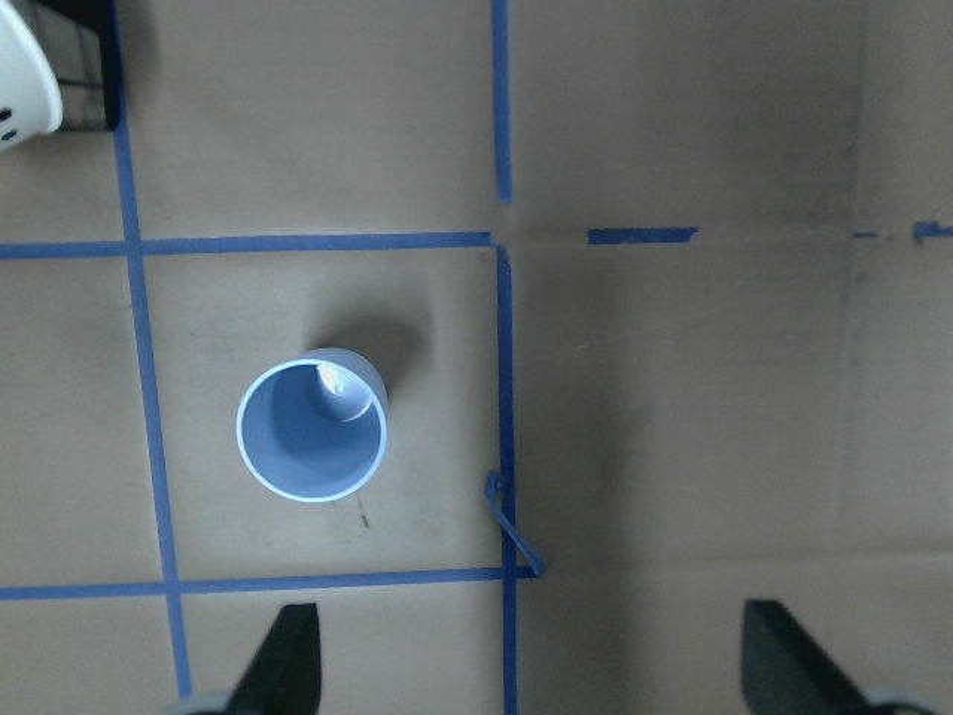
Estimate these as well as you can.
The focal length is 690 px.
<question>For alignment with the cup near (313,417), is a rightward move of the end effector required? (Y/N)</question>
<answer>N</answer>
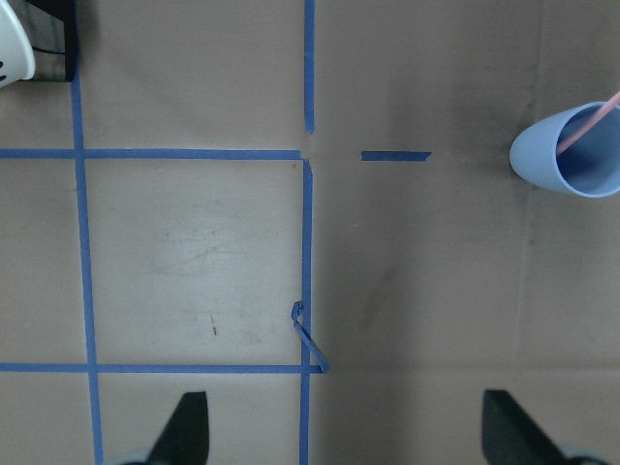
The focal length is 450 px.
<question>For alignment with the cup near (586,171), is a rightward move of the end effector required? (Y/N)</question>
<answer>Y</answer>
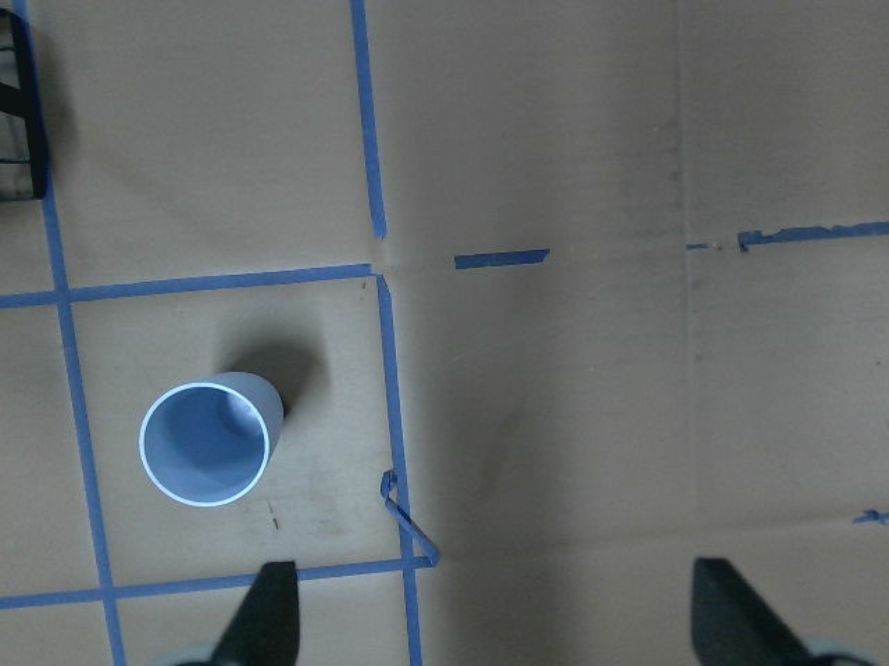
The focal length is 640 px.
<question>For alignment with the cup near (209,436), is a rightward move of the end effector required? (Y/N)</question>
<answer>N</answer>
